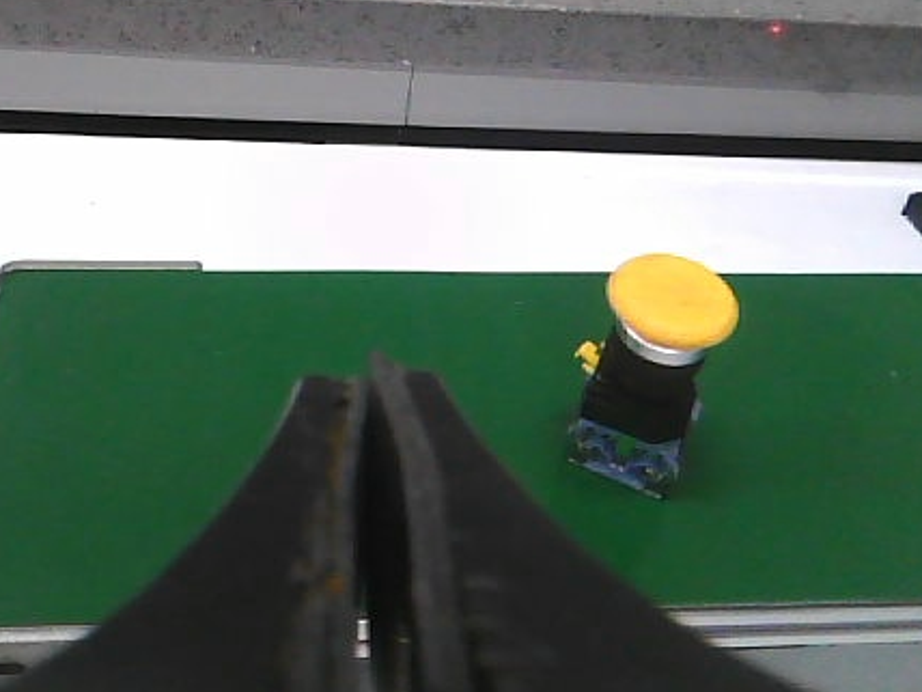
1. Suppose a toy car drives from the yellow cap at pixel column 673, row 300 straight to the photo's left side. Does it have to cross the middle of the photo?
yes
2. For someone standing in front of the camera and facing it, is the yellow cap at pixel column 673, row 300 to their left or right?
left
